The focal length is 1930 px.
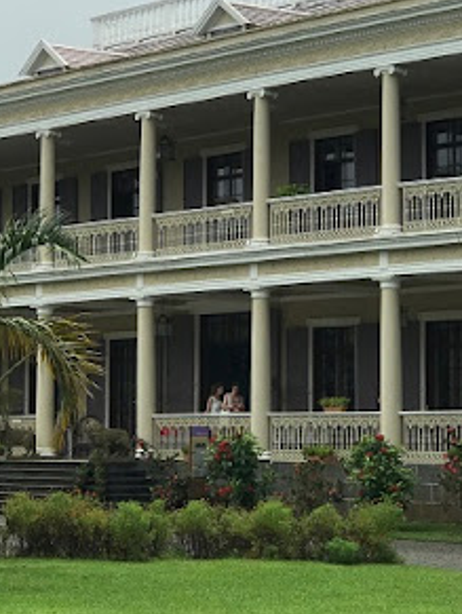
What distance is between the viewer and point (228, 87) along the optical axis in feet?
101

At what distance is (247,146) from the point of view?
3393cm

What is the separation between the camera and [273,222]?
30.5 metres

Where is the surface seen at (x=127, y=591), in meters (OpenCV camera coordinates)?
(-0.90, 2.47, 16.90)

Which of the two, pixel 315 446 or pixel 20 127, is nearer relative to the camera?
pixel 315 446

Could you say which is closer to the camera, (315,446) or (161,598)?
(161,598)

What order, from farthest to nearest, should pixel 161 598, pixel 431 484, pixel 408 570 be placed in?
pixel 431 484 → pixel 408 570 → pixel 161 598

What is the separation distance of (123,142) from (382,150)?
8.84m

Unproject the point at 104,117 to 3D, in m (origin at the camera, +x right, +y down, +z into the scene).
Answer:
(-2.18, -3.27, 33.13)

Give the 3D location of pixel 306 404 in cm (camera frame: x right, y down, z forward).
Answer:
(129, 165, 3296)

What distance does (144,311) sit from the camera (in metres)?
32.3

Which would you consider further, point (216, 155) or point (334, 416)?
point (216, 155)

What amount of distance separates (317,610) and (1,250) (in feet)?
19.7

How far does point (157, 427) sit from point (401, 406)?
4237 millimetres

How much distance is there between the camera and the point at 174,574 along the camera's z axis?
61.3 feet

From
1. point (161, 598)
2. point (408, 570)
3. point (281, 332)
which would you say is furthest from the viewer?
point (281, 332)

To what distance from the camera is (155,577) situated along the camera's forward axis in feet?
60.3

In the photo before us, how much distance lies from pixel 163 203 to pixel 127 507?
49.6 ft

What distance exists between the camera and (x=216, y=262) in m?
30.8

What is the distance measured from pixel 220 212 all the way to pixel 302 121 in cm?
271

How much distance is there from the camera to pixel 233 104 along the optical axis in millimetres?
31968

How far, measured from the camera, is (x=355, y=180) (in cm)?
3177

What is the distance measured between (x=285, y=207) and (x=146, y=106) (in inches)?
137
